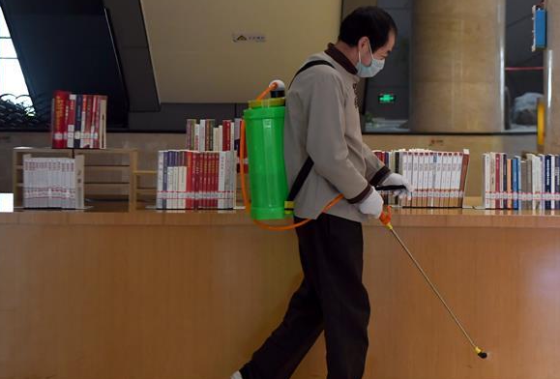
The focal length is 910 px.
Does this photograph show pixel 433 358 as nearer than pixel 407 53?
Yes

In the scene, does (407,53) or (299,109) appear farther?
(407,53)

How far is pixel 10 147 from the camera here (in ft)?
31.9

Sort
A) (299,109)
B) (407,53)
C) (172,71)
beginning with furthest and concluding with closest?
(407,53)
(172,71)
(299,109)

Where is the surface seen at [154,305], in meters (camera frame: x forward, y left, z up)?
(4.15, 0.57, -0.52)

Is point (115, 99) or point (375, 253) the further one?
point (115, 99)

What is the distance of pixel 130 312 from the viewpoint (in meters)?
4.14

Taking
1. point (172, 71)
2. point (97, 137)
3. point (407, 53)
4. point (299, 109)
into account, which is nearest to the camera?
point (299, 109)

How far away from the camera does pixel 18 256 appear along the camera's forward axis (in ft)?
13.6

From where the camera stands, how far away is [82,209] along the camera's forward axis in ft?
14.7

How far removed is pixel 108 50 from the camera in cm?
960

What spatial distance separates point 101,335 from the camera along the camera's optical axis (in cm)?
414

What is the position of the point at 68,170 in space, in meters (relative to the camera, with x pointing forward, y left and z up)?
(4.53, 1.04, 0.09)

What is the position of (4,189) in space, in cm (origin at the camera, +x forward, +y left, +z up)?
(969, 288, 0)

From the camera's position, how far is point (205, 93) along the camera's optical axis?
9871 mm

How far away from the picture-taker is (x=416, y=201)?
4.35m

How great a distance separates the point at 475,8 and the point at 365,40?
8.06 meters

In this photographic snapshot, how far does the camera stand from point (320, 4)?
28.6ft

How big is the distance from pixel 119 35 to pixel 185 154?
15.2 ft

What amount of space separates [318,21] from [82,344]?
5450mm

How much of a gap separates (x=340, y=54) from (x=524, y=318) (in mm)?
1490

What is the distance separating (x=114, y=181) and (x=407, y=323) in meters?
4.82

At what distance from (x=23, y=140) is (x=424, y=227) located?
6.54 m
